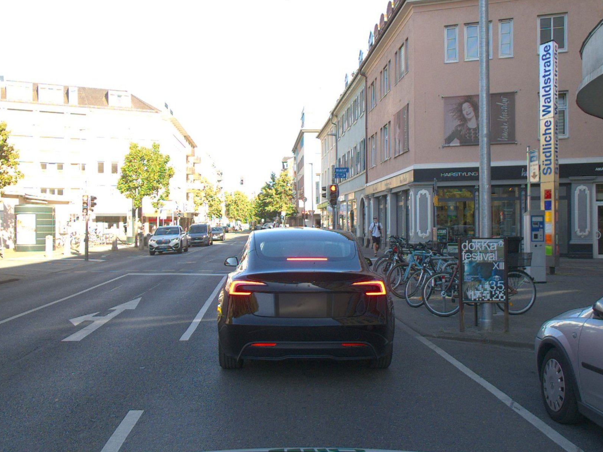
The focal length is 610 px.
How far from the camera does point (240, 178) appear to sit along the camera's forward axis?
211 ft

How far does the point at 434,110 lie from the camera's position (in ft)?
89.6

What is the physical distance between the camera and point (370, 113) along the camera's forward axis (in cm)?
3865

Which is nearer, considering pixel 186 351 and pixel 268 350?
pixel 268 350

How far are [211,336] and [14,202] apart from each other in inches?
1507

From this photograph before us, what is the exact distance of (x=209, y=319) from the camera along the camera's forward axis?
982 centimetres

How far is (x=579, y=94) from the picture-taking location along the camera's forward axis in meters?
11.1

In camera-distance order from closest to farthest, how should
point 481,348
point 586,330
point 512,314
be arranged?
1. point 586,330
2. point 481,348
3. point 512,314

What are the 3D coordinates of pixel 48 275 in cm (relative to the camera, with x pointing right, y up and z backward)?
(-872, -162, -2080)

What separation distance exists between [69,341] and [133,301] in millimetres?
4148

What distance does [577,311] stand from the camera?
16.1 ft

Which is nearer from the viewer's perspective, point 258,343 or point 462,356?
point 258,343

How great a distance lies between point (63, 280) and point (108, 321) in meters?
9.18

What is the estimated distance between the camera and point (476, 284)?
862 cm

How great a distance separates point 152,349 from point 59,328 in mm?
2434

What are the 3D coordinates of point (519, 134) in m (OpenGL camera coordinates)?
(9.33, 3.72, -26.28)

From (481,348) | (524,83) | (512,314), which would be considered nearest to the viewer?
(481,348)

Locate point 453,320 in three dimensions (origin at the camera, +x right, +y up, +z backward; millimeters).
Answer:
(2381, -1420, -9646)

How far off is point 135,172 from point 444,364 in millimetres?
39081

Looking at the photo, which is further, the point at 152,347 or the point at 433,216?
the point at 433,216

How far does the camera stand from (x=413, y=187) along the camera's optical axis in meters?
27.6

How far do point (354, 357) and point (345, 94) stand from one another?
141ft

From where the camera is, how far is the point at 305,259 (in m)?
5.93
